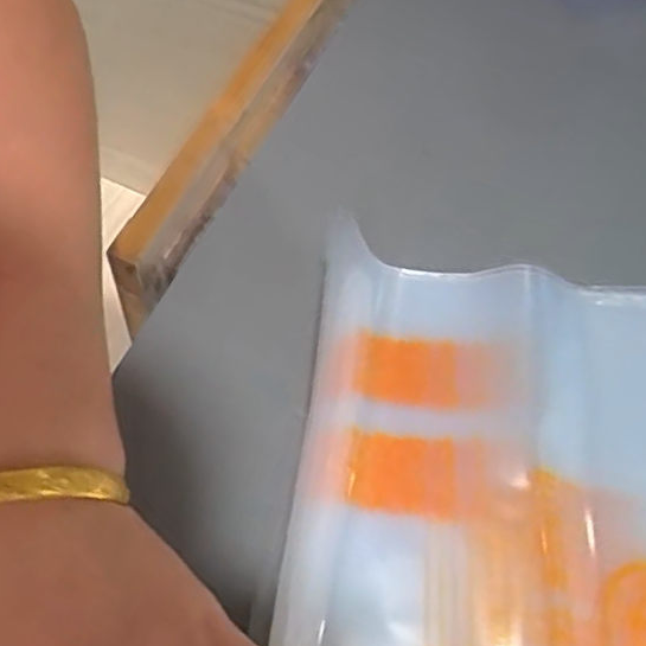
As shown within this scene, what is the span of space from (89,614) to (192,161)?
22.7cm

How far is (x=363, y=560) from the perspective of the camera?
26.7cm

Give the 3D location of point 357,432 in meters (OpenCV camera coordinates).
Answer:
(0.012, 0.039, 0.287)

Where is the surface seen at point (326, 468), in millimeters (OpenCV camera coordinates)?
(0, 51, 281)

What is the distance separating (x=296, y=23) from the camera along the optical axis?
1.359ft

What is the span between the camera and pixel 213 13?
0.61m

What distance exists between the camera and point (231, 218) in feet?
1.12

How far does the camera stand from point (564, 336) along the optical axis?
0.33 m

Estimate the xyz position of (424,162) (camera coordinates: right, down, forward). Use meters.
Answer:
(0.084, -0.136, 0.655)

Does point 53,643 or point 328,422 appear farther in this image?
point 328,422

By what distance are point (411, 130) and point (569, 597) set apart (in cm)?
44.7

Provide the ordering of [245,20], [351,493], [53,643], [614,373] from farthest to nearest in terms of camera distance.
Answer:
[245,20], [614,373], [351,493], [53,643]

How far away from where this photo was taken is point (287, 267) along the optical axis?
0.32 m

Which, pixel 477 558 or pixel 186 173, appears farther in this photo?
pixel 186 173

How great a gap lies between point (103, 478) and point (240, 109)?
0.23 m

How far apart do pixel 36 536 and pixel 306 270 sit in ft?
0.54

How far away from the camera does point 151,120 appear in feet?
2.33

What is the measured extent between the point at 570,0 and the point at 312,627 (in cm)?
38.1

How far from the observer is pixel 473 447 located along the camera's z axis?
283mm

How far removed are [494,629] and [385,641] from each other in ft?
0.11

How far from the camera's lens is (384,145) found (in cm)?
64.6

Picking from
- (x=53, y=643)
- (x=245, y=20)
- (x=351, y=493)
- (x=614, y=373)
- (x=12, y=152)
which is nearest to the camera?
(x=53, y=643)

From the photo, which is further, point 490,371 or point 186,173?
point 186,173
